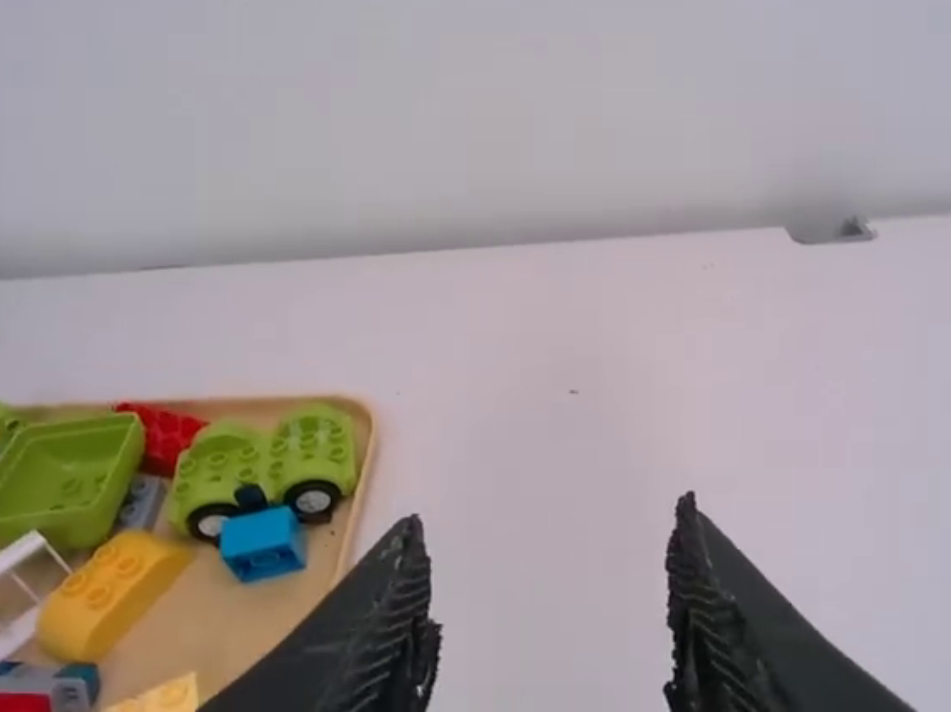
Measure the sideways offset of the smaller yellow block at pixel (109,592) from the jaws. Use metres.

Probably 0.195 meters left.

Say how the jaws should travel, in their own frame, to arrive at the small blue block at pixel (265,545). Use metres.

The gripper should go 0.127 meters left, 0.162 meters down and 0.159 meters forward.

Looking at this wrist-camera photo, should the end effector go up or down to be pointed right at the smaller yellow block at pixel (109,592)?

Go down.

